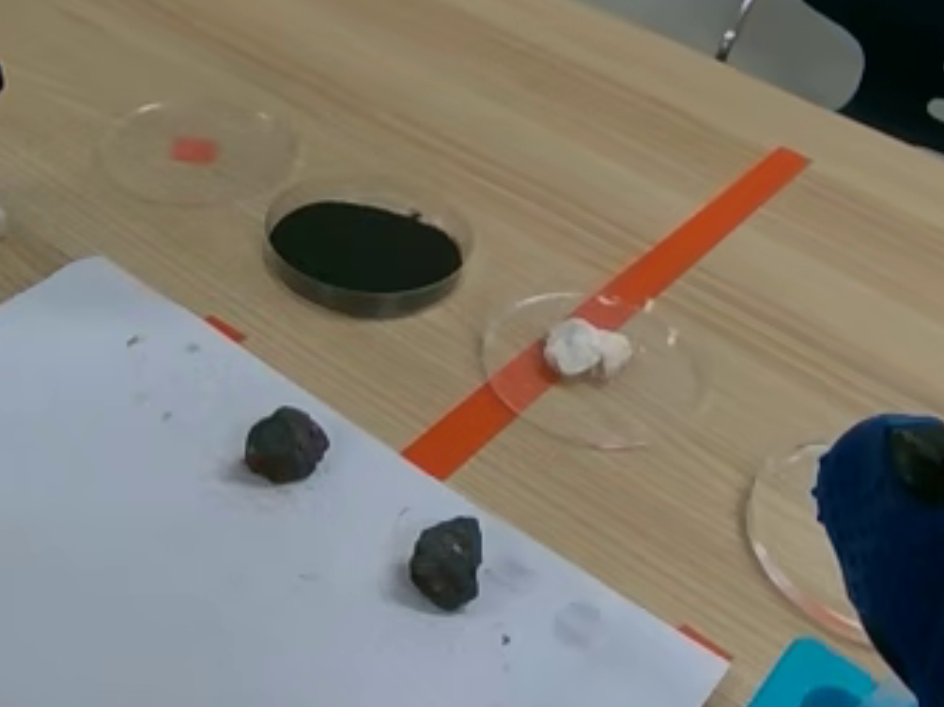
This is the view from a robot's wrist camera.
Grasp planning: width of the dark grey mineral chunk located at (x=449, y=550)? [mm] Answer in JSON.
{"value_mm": 23}

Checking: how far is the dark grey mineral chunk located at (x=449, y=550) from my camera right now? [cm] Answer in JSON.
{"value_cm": 35.1}

